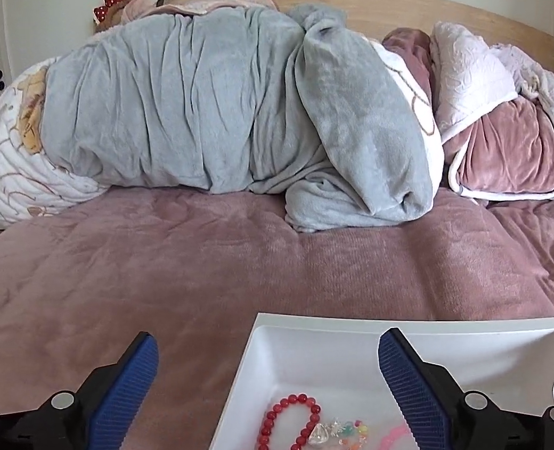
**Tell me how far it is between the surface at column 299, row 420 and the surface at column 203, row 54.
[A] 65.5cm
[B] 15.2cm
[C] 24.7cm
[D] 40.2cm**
A

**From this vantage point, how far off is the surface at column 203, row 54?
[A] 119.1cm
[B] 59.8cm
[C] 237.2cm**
B

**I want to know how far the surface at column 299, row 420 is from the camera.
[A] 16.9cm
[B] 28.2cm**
B

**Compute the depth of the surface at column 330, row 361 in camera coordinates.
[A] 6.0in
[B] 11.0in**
B

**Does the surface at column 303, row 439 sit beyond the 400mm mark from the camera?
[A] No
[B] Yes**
A

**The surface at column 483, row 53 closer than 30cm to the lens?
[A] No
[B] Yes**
A

